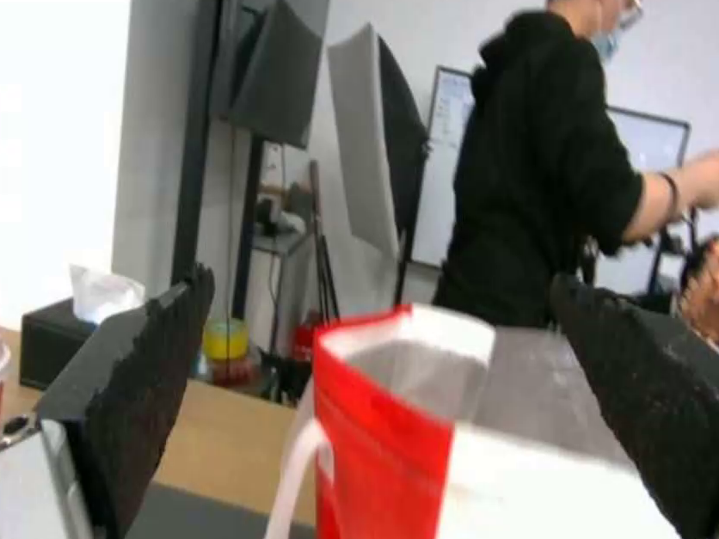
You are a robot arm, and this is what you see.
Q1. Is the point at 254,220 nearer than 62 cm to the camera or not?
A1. No

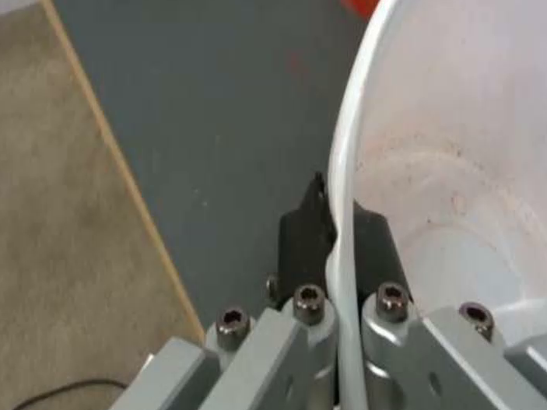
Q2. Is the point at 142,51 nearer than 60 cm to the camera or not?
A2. Yes

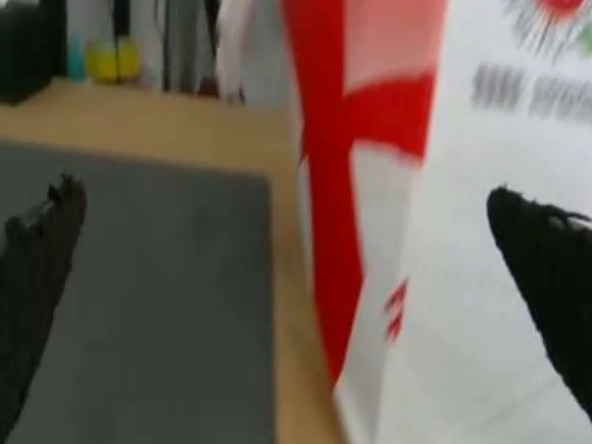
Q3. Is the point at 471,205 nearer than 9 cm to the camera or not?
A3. No

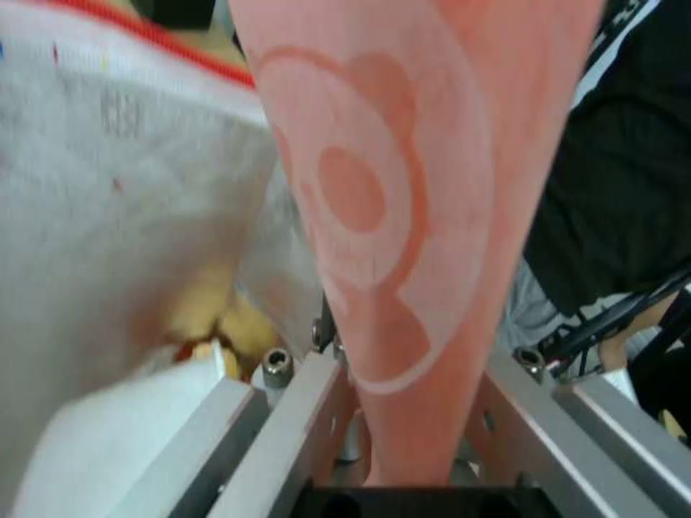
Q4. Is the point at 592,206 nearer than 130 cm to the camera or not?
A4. Yes

